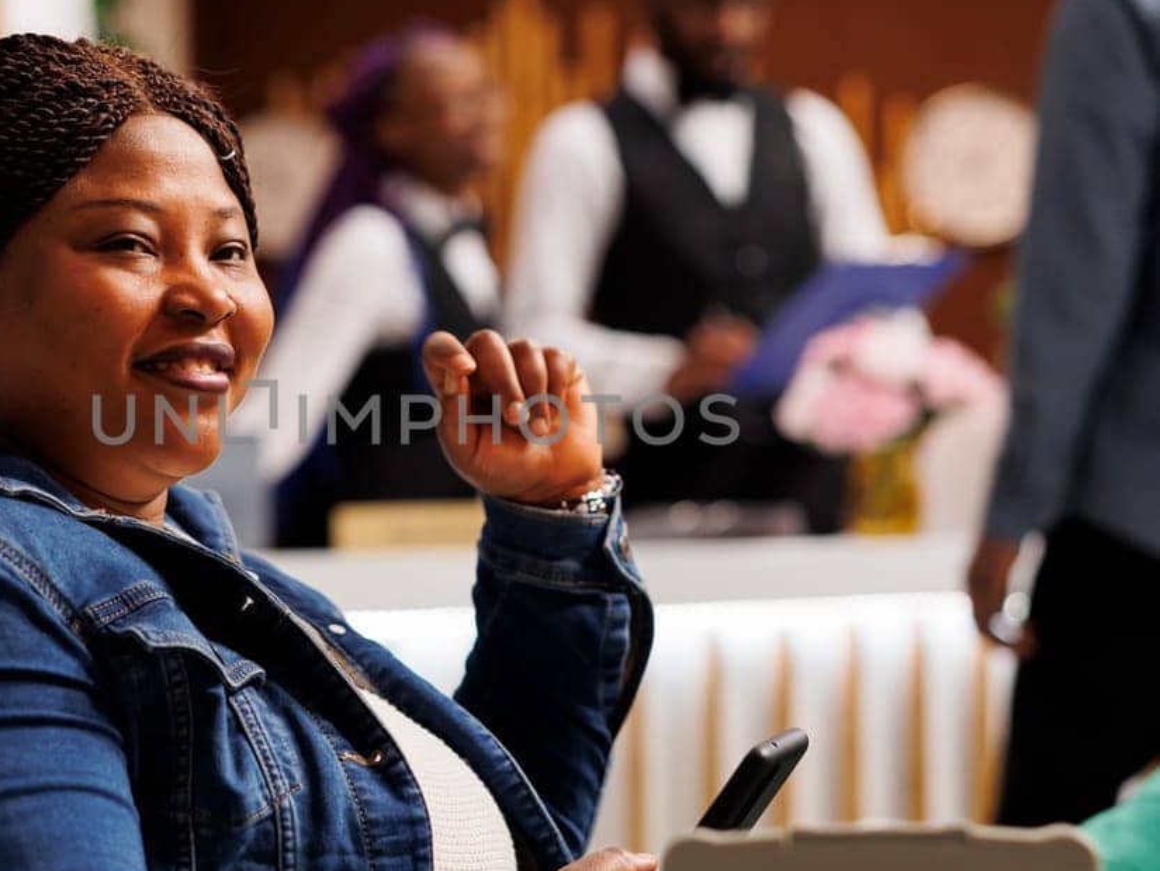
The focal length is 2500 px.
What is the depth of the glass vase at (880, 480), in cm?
321.5
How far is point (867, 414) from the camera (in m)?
3.126
